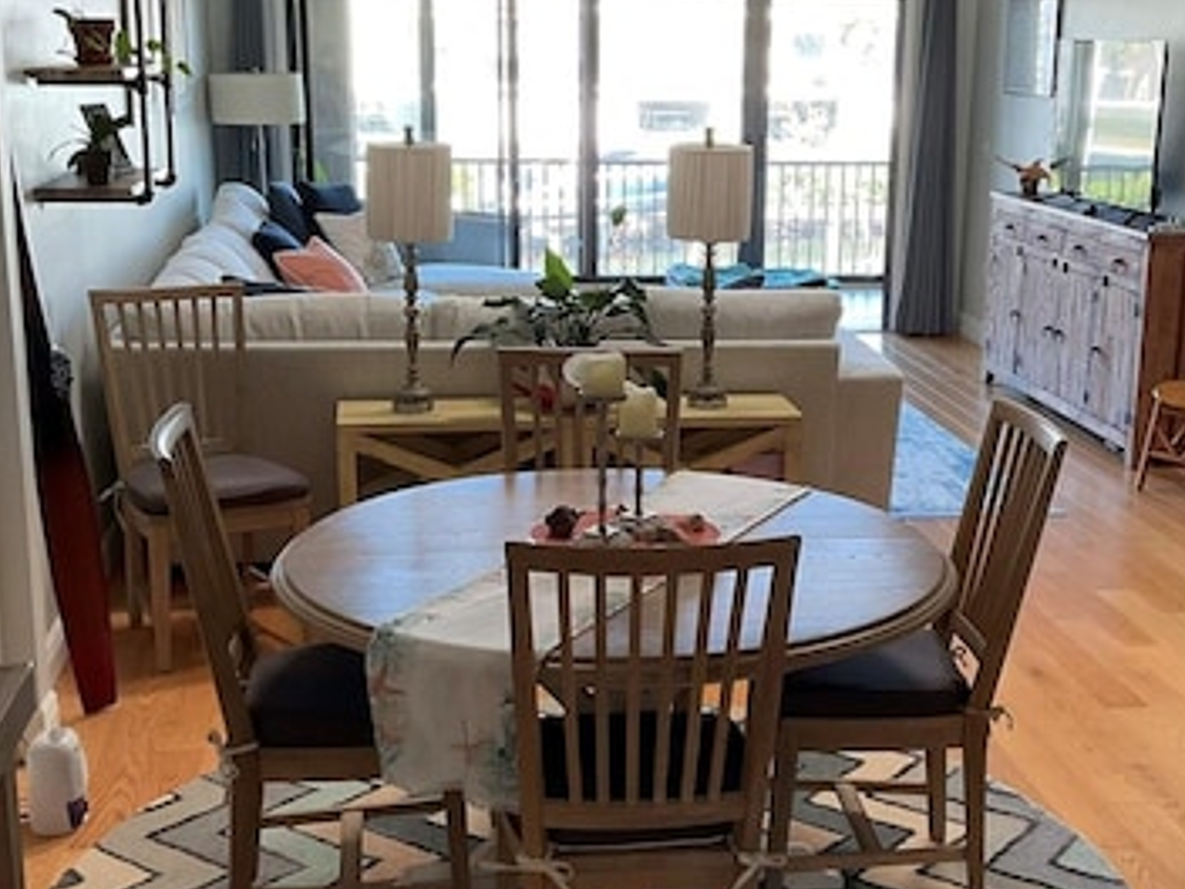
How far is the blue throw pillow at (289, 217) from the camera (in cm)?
805.9
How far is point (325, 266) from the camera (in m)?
6.828
